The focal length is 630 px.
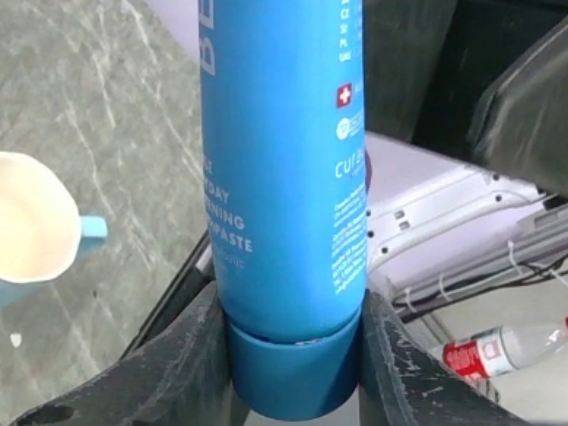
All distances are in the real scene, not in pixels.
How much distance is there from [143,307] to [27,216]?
0.555 feet

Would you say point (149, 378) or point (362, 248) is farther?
point (362, 248)

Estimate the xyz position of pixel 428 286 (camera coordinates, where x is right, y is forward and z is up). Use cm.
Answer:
(20.3, 86.7, -10.3)

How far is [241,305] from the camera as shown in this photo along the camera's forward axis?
4.56 inches

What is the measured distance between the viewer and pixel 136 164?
2.077 feet

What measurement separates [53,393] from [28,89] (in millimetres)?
267

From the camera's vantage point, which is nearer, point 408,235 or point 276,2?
point 276,2

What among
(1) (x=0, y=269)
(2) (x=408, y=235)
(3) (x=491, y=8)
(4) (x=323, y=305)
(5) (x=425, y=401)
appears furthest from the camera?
(2) (x=408, y=235)

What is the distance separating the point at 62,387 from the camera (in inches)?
18.63

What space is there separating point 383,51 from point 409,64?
0.016 meters

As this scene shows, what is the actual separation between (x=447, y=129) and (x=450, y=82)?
1.4 centimetres

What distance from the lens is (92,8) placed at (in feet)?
2.246

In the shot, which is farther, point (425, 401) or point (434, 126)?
point (434, 126)

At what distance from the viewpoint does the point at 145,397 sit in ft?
0.274

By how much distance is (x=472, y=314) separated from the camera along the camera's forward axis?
87.4 cm

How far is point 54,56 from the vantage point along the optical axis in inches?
24.12

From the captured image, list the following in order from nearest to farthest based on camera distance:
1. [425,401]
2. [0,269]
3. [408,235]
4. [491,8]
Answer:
[425,401] → [491,8] → [0,269] → [408,235]

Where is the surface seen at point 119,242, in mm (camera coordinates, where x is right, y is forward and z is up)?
(-145, 572, -27)

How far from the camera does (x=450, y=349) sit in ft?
2.819

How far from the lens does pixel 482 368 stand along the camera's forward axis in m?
0.826

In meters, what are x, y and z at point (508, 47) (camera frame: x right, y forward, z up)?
(0.066, 0.180, 0.048)

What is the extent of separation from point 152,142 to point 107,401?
1.968ft

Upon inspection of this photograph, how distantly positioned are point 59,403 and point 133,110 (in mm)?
607
